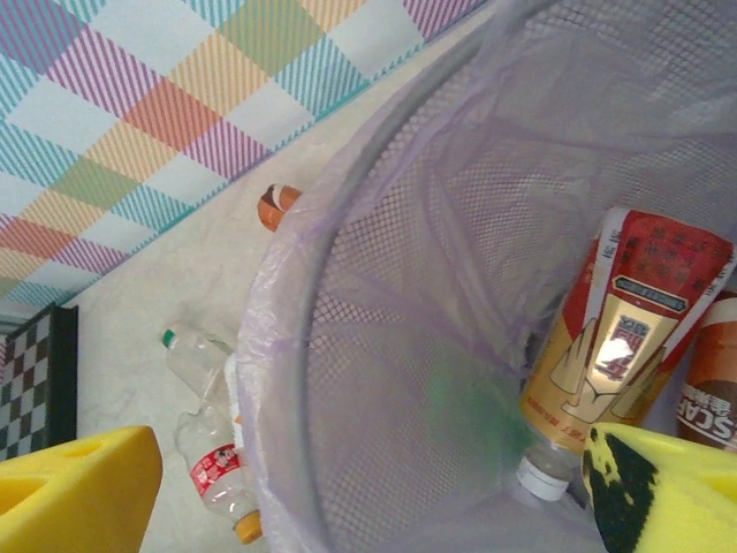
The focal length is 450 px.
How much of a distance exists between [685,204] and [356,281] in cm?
21.1

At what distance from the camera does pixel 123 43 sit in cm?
47.7

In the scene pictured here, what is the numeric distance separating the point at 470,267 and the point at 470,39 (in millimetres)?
121

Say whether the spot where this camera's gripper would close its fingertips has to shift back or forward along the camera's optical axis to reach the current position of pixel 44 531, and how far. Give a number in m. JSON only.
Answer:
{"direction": "back", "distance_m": 0.030}

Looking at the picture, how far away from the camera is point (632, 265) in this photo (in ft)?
0.778

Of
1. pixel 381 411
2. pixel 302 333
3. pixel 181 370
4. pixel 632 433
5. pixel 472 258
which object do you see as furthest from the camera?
pixel 181 370

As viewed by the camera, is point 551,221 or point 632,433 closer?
point 632,433

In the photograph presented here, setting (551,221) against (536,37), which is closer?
(536,37)

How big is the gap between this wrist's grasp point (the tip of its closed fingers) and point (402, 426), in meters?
0.118

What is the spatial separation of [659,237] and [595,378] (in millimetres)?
82

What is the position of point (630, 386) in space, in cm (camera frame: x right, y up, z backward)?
(14.6, -5.9, -24.4)

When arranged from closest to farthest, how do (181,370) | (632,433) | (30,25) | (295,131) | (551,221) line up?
(632,433) → (551,221) → (30,25) → (181,370) → (295,131)

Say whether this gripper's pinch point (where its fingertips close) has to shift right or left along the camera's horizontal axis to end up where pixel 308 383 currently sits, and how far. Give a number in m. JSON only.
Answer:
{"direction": "left", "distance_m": 0.021}

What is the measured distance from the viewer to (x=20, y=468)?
7.3cm

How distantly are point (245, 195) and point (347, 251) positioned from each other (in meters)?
0.513

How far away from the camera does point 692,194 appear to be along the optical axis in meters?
0.255

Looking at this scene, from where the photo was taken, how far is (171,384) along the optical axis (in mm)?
639

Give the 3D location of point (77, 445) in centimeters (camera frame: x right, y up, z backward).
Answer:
(-5.2, -3.1, -8.2)

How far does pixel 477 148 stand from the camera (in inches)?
7.63

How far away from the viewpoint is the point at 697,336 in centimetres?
24.7

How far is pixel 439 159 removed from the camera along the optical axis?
18.8 cm

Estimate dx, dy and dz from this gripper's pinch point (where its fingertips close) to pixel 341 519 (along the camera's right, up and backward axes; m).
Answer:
(-0.009, -0.046, -0.058)

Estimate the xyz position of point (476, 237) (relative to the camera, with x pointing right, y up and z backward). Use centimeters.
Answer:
(6.0, 2.1, -24.1)

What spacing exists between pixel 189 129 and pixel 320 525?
581 mm

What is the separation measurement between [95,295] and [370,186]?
800mm

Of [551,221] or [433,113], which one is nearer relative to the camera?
[433,113]

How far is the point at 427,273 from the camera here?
0.726ft
